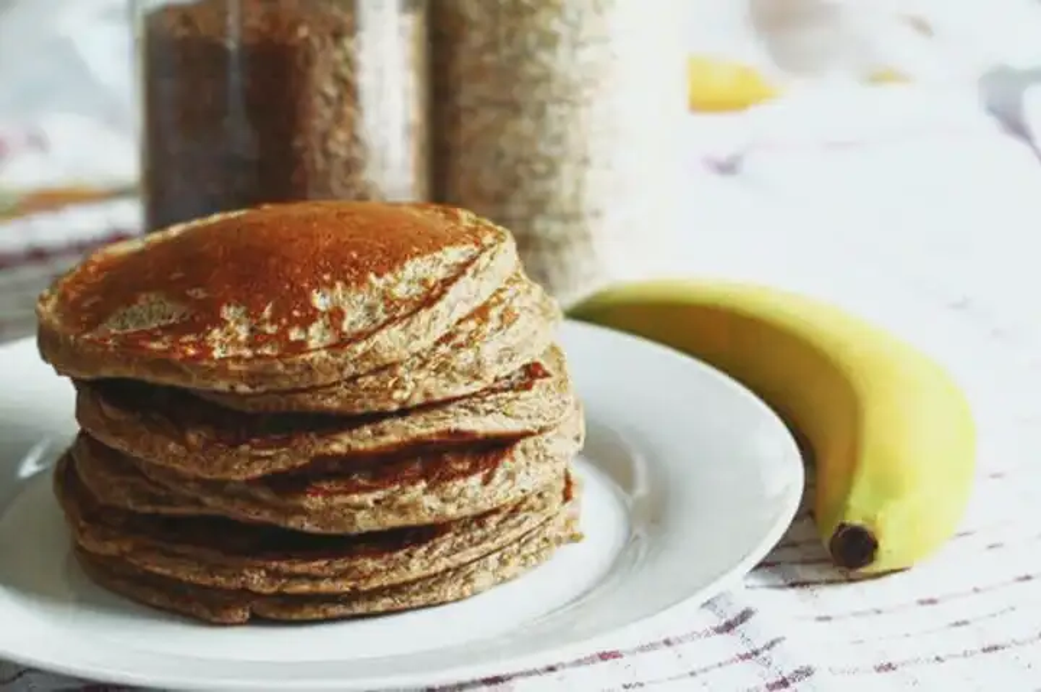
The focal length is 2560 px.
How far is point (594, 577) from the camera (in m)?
0.577
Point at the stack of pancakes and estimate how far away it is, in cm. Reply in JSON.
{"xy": [311, 411], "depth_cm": 54.5}
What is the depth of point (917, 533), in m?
0.585
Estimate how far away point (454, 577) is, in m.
0.563
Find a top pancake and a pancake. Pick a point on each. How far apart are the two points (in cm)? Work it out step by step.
Top pancake: at (275, 293), depth ~ 55.8 cm
Pancake: at (294, 548), depth ~ 55.8 cm
Offset across the image ~ 5.6 cm
Depth offset = 55.8 - 55.8 = 0.0 cm
Total distance = sqrt(offset across the image**2 + depth offset**2) = sqrt(5.6**2 + 0.0**2) = 5.6 cm
